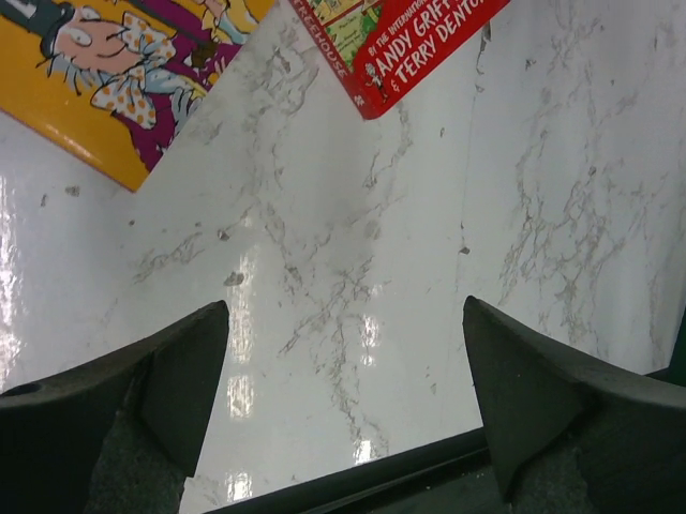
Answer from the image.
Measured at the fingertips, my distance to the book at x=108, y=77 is 13.9 cm.
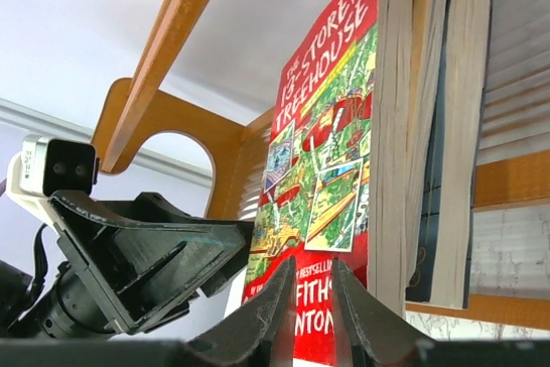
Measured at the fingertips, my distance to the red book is 4.5 cm.
